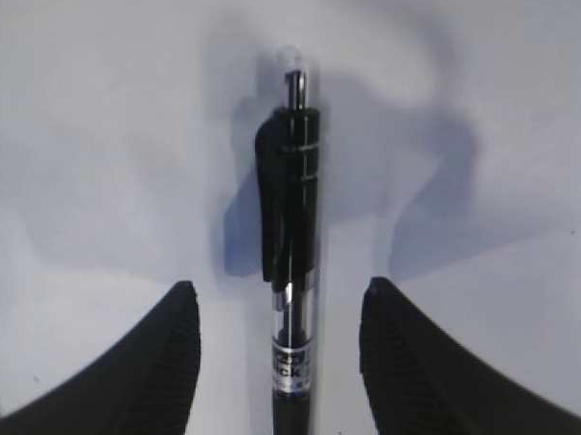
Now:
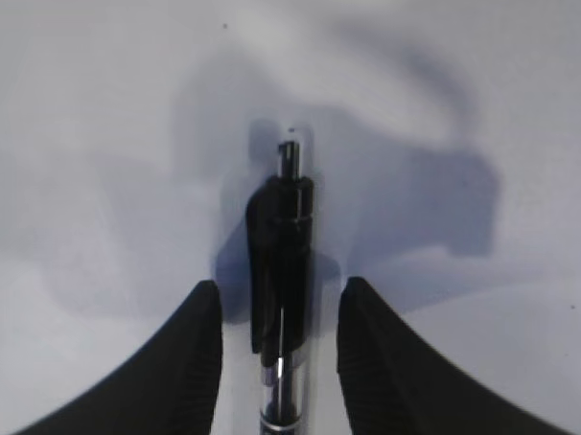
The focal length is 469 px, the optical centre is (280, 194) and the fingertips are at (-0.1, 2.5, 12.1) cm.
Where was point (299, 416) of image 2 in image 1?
[309, 339]
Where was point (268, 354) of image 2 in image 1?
[279, 282]
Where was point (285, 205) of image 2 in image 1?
[292, 135]
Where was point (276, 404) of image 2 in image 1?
[287, 328]
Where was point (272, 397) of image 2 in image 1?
[283, 321]
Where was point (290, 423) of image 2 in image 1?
[301, 346]
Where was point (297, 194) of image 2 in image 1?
[304, 123]
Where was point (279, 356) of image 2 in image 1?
[289, 282]
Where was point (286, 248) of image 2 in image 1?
[294, 176]
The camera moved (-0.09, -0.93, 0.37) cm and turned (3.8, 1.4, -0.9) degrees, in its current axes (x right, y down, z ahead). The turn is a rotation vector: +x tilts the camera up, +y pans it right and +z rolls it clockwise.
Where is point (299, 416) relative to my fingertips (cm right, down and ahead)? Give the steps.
Match in image 1: (309, 339)
Lens distortion: small
With the camera's turn undone = (309, 339) rotated by (-3.8, -1.4, 0.9) degrees = (295, 374)
Shift in y = 374 - 416 = -42 px
Pixels from centre = 374 - 194 = 180 px
Depth = (focal length * move down - pixels from centre * move ahead) / shift = (469 * (-0.93) - 180 * 0.37) / (-42) = (-436.17 - 66.6) / (-42) = -502.77 / (-42) = 12.0 cm
Right of the camera = (x - centre x) * depth / focal length = (299 - 280) * 12.0 / 469 = 0.5 cm
Down from the camera = (y - centre y) * depth / focal length = (416 - 194) * 12.0 / 469 = 5.7 cm
From the fingertips = (right, down, depth) - fingertips = (0.5, 5.7, 12.0) - (-0.1, 2.5, 12.1) = (0.6, 3.2, -0.1) cm
Between the fingers? no
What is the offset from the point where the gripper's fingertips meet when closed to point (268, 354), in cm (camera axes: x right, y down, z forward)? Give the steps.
Match in image 1: (279, 282)
Lens distortion: small
With the camera's turn undone = (279, 282) rotated by (-3.8, -1.4, 0.9) degrees = (266, 315)
Shift in y = 315 - 354 = -39 px
Pixels from centre = 315 - 194 = 121 px
Depth = (focal length * move down - pixels from centre * move ahead) / shift = (469 * (-0.93) - 121 * 0.37) / (-39) = (-436.17 - 44.77) / (-39) = -480.94 / (-39) = 12.3 cm
Right of the camera = (x - centre x) * depth / focal length = (268 - 280) * 12.3 / 469 = -0.3 cm
Down from the camera = (y - centre y) * depth / focal length = (354 - 194) * 12.3 / 469 = 4.2 cm
From the fingertips = (right, down, depth) - fingertips = (-0.3, 4.2, 12.3) - (-0.1, 2.5, 12.1) = (-0.2, 1.7, 0.2) cm
Between the fingers? maybe
